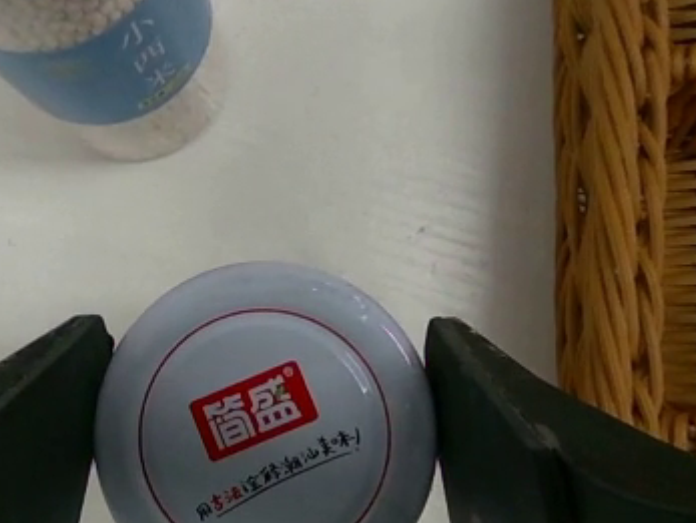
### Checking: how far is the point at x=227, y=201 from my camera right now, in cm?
Approximately 24.2 centimetres.

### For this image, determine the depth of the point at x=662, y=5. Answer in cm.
It's roughly 19.0 centimetres from the lens.

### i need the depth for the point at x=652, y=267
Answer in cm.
About 18.2 centimetres.

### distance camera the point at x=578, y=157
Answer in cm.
About 22.2 centimetres.

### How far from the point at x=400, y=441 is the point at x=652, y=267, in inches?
Around 3.3 inches.

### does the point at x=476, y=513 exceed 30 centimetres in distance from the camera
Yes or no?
No

